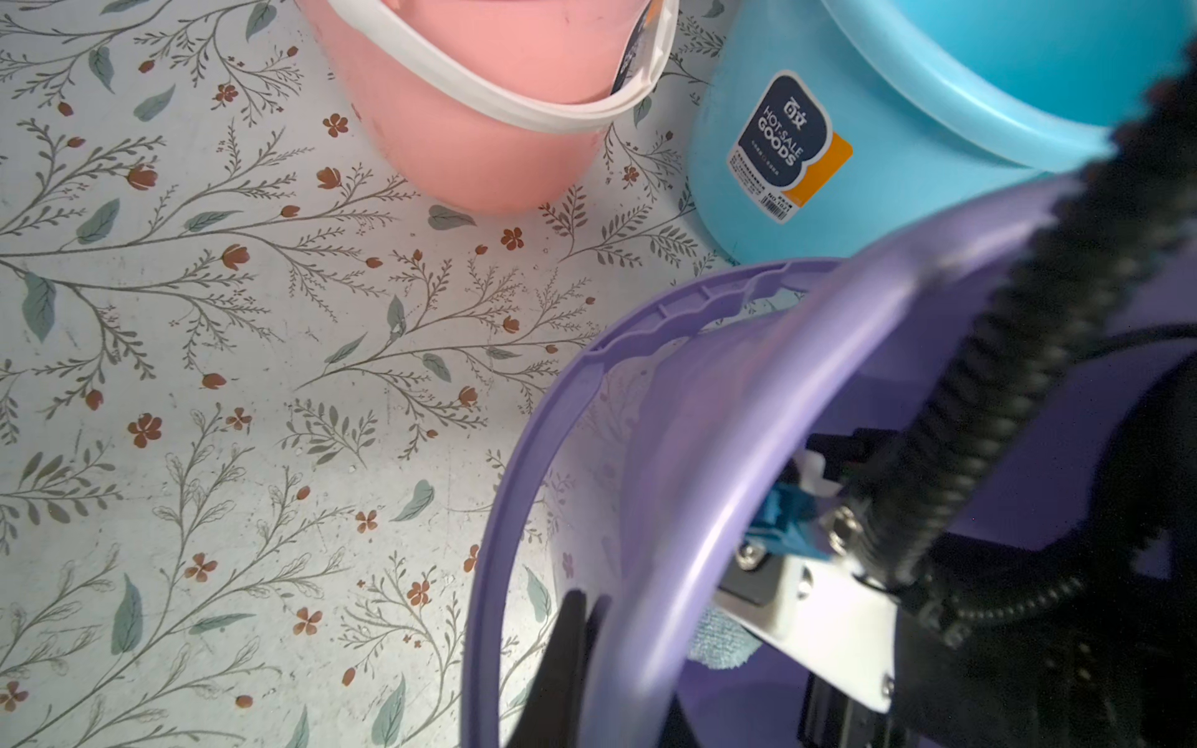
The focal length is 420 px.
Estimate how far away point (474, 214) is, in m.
0.297
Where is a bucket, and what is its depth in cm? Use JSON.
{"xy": [954, 100], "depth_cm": 15.0}
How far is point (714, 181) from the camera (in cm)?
27.7
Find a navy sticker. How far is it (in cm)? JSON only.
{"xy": [787, 131], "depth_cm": 20.9}
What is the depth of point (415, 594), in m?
0.242
